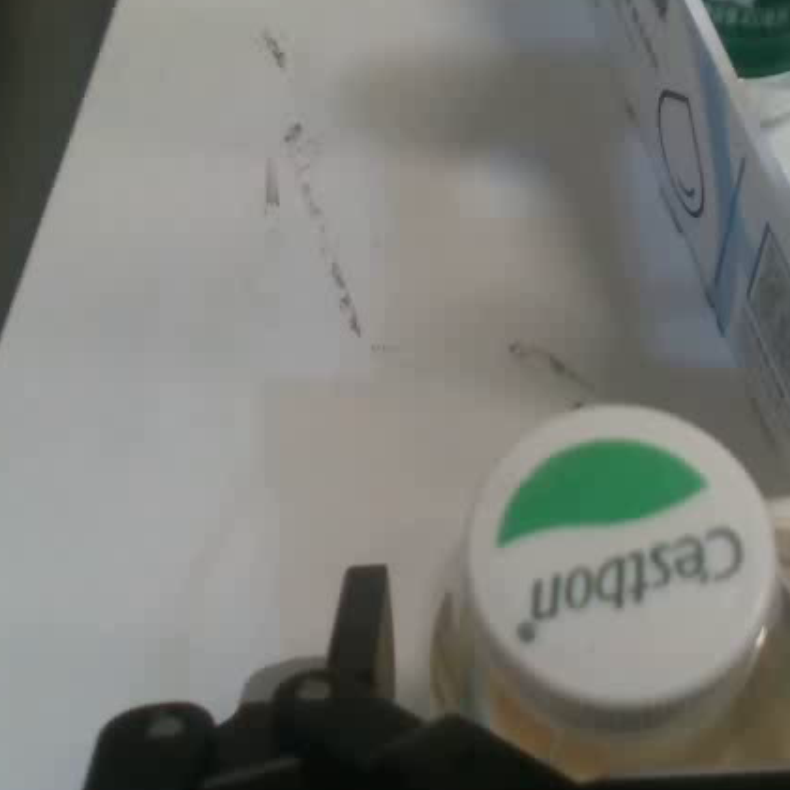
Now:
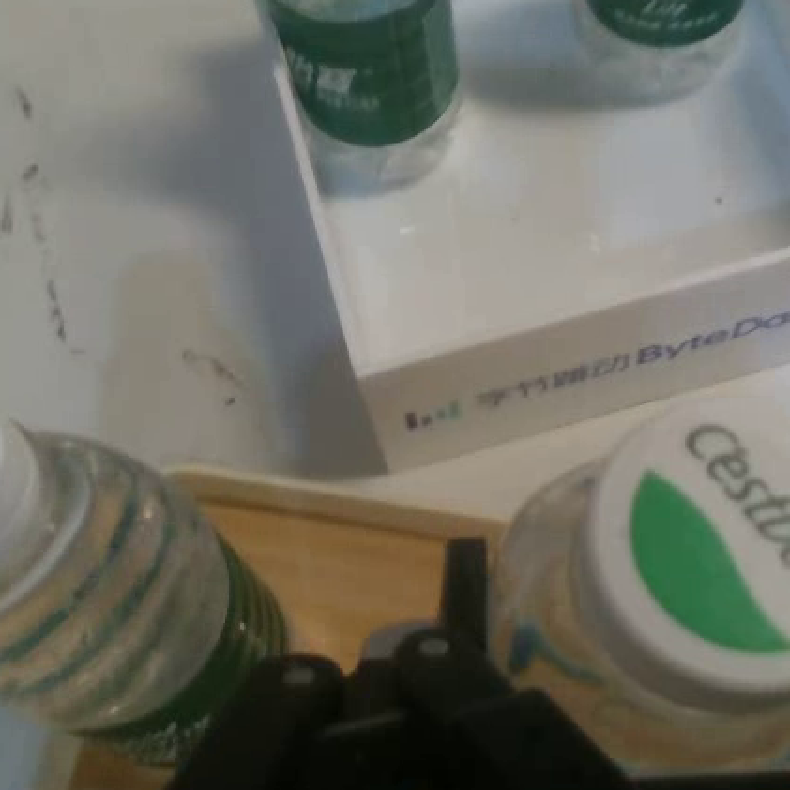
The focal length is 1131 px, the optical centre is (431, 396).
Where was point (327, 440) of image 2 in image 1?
hidden
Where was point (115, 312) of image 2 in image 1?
[417, 298]
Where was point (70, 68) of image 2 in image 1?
[326, 9]
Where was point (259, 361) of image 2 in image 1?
[607, 355]
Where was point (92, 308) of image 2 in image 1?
[389, 295]
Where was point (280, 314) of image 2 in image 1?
[625, 296]
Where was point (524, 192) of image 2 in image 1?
out of view
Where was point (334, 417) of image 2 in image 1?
[715, 424]
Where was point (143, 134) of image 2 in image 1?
[425, 83]
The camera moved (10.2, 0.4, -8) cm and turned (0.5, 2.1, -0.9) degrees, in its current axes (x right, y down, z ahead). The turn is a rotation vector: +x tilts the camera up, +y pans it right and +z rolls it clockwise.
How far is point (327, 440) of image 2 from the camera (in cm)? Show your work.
Same point in image 1: hidden, so can't triangulate
Depth by eye ≈ 39.6 cm
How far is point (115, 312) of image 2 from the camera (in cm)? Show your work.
Same point in image 1: (417, 298)
Lens distortion: small
Without the rotation = (417, 298) rotated by (-0.5, -2.1, 0.9) degrees = (377, 307)
Parallax in x = 377 - 115 = 262 px
Pixels from centre = 377 - 431 = -54 px
Depth = (focal length × move right - pixels from centre × move ahead) / parallax = (1131 × 10.2 - (-54) × (-8)) / 262 = (11536.2 - 432) / 262 = 11104.2 / 262 = 42.4 cm
